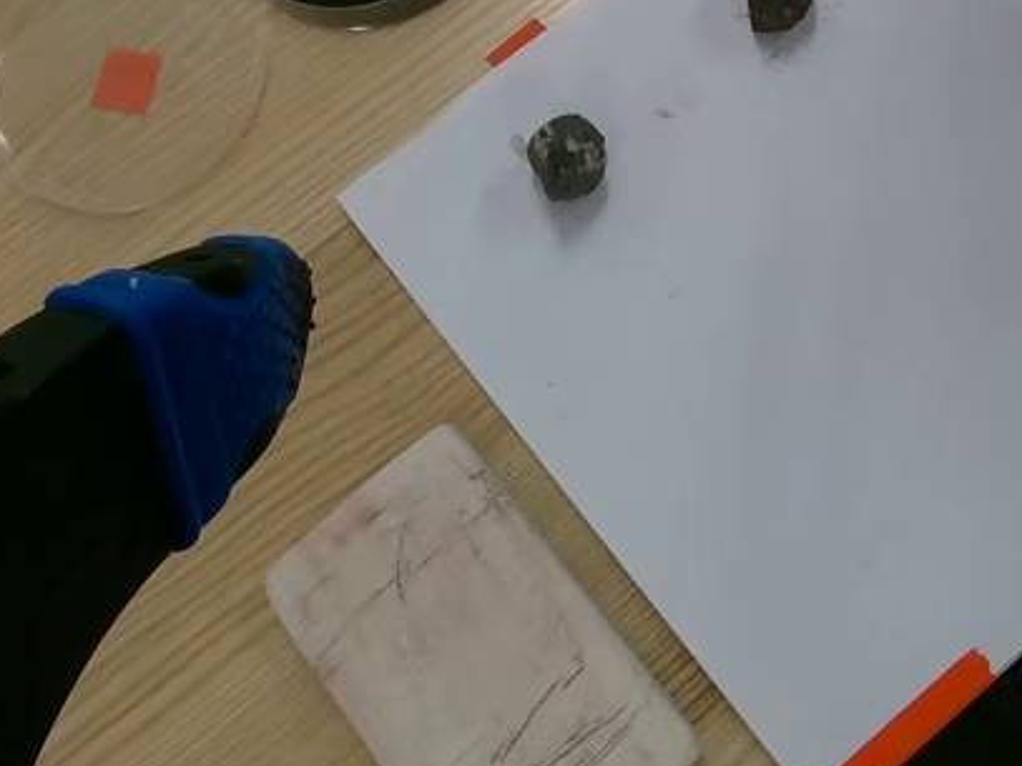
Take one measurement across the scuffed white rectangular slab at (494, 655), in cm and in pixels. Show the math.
True span ≈ 6.3 cm
Edges: (371, 752), (581, 588)
Span in pixels = √((581 - 371)² + (752 - 588)²) = 266 px
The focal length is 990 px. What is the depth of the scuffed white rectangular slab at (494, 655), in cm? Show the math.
Distance from the camera = focal length · true span / span in pixels = 990 · 6.3 / 266 = 23.4 cm
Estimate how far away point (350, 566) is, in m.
0.245
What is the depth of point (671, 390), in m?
0.261
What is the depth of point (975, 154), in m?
0.271
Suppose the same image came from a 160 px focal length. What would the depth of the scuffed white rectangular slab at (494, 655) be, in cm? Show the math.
Distance from the camera = focal length · true span / span in pixels = 160 · 6.3 / 266 = 3.8 cm
